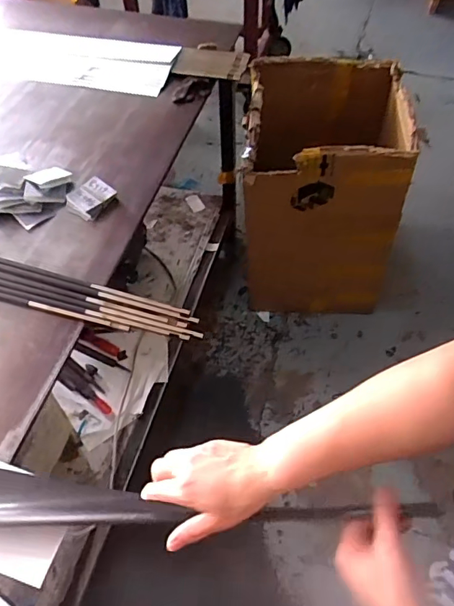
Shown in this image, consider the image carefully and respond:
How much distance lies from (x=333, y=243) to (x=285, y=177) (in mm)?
301

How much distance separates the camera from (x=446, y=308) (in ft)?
5.55

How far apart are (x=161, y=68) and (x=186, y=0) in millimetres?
1539

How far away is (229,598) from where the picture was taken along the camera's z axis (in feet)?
3.95

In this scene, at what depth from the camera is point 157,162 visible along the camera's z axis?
0.94 meters

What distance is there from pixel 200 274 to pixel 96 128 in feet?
2.17

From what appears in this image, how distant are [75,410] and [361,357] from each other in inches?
35.78

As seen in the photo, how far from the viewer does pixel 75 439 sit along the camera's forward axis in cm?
127.5

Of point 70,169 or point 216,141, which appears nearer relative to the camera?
point 70,169

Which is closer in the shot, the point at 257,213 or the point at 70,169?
the point at 70,169

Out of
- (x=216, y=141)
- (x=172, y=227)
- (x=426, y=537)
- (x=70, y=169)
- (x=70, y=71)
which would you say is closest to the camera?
(x=70, y=169)

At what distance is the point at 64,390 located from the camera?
1355 mm

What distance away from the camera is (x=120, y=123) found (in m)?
1.06

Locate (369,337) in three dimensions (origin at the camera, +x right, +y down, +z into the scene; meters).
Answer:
(0.482, 0.116, 1.656)

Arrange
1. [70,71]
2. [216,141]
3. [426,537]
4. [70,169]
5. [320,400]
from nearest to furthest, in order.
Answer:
[70,169] < [70,71] < [426,537] < [320,400] < [216,141]

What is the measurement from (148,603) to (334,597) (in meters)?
0.45

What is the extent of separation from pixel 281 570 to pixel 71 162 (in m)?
1.06

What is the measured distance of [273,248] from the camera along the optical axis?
144.5cm

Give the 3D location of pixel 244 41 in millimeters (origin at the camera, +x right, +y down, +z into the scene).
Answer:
(86, -1274, 2365)

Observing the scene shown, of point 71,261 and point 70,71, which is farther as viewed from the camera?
point 70,71

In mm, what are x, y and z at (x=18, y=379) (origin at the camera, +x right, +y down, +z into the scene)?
(-295, 108, 694)

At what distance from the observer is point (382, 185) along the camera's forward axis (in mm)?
1243

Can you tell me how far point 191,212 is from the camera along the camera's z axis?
5.766ft
